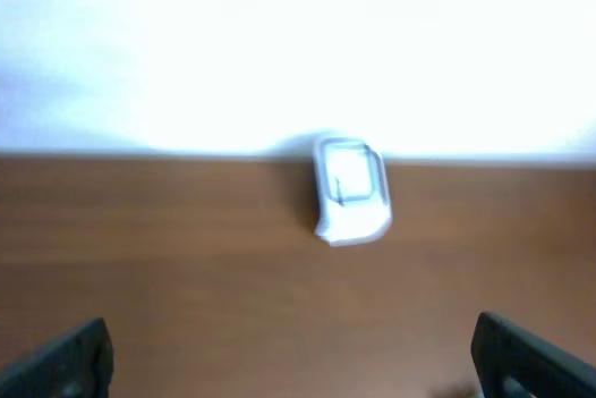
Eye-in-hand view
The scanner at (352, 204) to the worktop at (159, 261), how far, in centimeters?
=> 26
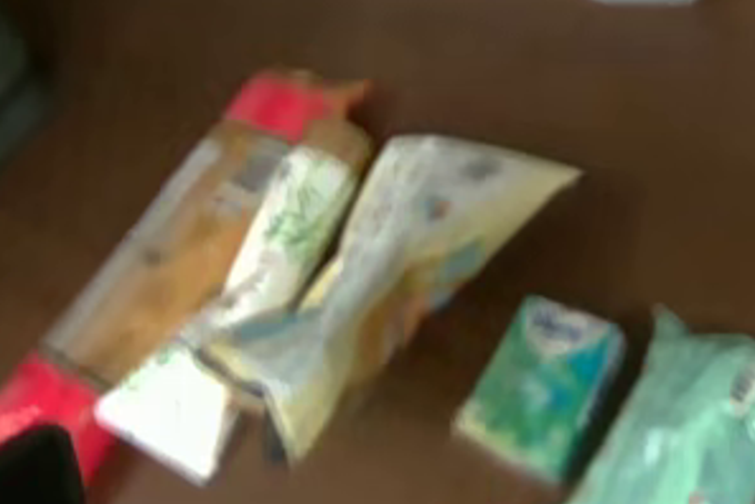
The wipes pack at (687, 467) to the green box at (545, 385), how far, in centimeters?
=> 8
